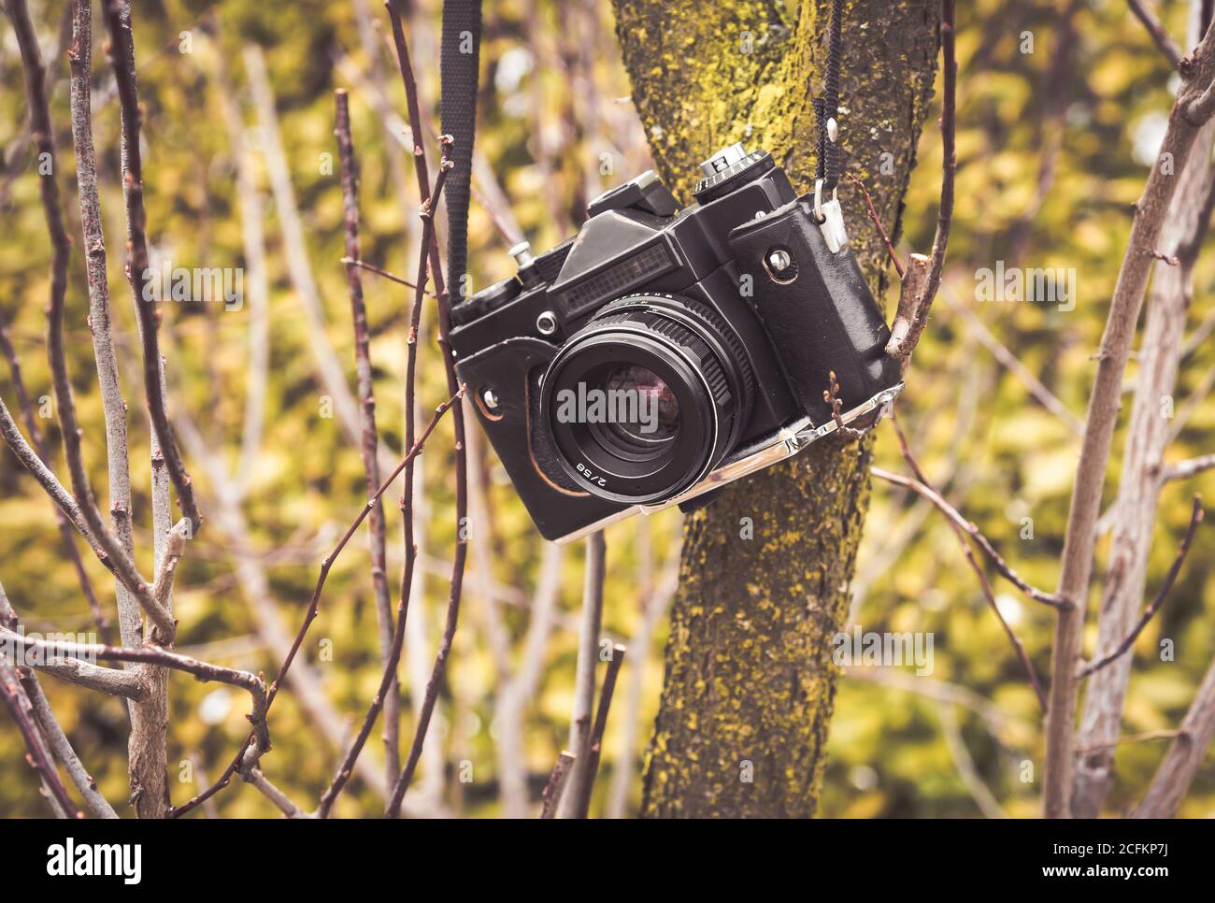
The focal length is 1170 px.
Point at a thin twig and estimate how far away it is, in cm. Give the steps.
Pixel: (367, 424)
Edge pixels: (338, 89), (392, 780)
Apparent size = sqrt((392 - 338)^2 + (780 - 89)^2) = 693 px
Actual size: about 23.8 cm
Distance = focal length * actual size / apparent size = 1170 * 23.8 / 693 = 40.2 cm
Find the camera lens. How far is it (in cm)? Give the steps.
Pixel: (648, 397)
Edge pixels: (570, 476), (723, 320)
Apparent size = sqrt((723 - 570)^2 + (476 - 320)^2) = 219 px
Actual size: about 7.1 cm
Distance = focal length * actual size / apparent size = 1170 * 7.1 / 219 = 37.9 cm
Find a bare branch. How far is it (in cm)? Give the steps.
Pixel: (406, 501)
Edge pixels: (343, 93), (401, 793)
Apparent size = sqrt((401 - 343)^2 + (793 - 93)^2) = 702 px
Actual size: about 21.7 cm
Distance = focal length * actual size / apparent size = 1170 * 21.7 / 702 = 36.2 cm
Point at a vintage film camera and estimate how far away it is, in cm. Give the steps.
Pixel: (673, 345)
Edge pixels: (487, 433), (855, 262)
Apparent size = sqrt((855 - 487)^2 + (433 - 262)^2) = 406 px
Actual size: about 13.4 cm
Distance = focal length * actual size / apparent size = 1170 * 13.4 / 406 = 38.6 cm
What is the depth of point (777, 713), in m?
0.42
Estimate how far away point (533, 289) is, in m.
0.41
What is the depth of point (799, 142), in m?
0.40
